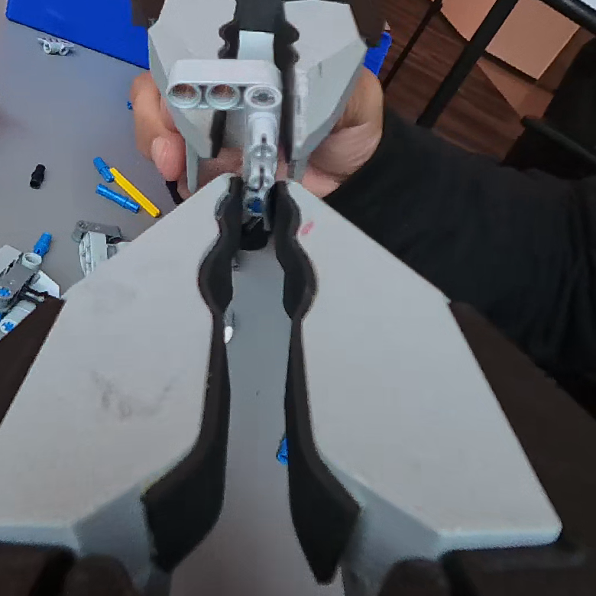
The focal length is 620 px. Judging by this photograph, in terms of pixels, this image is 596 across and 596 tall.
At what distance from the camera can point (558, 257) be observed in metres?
0.39

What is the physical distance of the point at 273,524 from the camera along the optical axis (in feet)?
0.75

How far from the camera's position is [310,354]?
87mm

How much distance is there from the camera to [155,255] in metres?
0.10

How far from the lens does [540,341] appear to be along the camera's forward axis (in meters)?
0.42

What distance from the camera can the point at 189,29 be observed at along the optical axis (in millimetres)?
183
